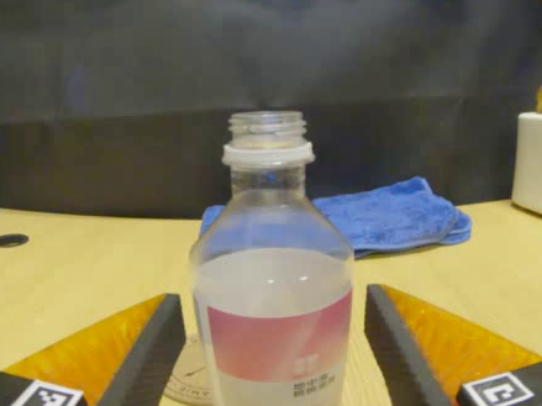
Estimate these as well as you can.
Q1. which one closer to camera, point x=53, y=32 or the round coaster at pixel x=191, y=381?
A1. the round coaster at pixel x=191, y=381

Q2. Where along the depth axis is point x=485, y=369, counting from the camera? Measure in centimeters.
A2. 9.1 cm

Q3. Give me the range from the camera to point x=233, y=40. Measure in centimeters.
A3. 51.2 cm

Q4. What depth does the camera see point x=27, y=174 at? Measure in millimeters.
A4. 599 mm

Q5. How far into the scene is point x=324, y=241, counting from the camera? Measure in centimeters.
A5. 13.7 cm

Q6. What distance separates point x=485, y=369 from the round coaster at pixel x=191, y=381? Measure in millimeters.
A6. 216 mm

